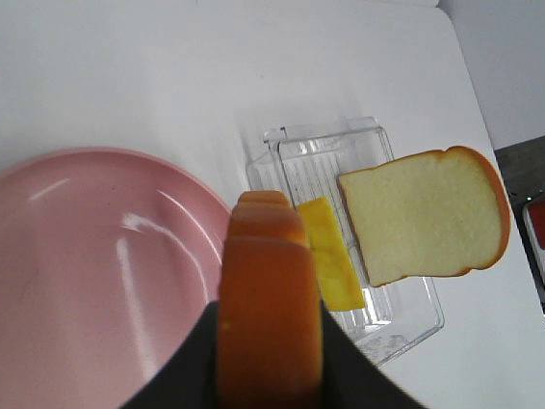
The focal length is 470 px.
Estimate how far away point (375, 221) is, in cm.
42.3
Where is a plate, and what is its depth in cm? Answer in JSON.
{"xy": [89, 246], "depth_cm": 29.9}
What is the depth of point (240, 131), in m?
0.395
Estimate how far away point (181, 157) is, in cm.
35.7
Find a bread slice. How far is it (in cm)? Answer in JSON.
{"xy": [429, 214], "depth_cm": 38.4}
